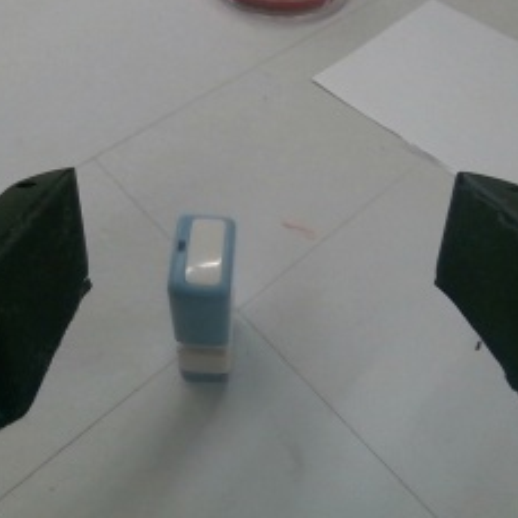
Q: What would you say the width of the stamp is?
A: about 1.3 cm
